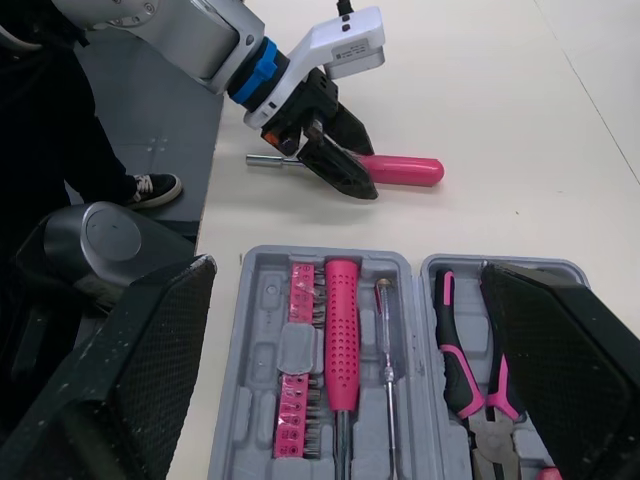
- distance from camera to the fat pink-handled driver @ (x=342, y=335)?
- about 252 mm
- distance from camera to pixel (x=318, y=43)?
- about 247 mm
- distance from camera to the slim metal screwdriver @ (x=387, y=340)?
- about 254 mm
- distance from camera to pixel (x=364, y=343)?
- about 256 mm
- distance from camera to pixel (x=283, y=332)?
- about 251 mm
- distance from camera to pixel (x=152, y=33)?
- about 239 mm
